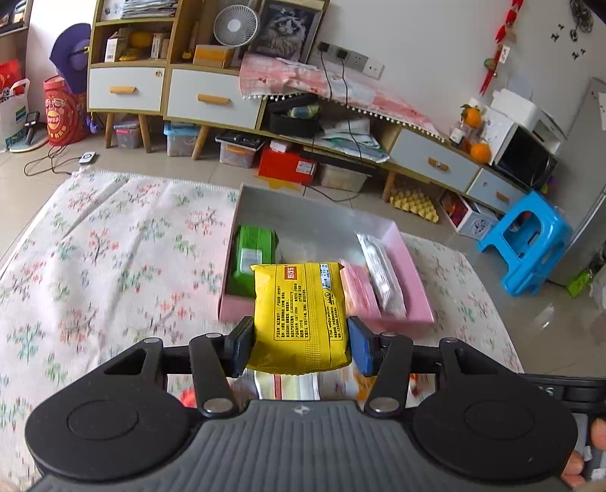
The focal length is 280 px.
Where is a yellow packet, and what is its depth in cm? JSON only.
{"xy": [299, 304], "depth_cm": 14.5}
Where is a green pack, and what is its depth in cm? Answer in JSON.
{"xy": [255, 243], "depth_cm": 30.2}
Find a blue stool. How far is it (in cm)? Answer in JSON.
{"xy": [533, 250], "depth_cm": 97.6}
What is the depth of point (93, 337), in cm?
21.0
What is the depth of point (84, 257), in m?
0.262
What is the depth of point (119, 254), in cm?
28.3
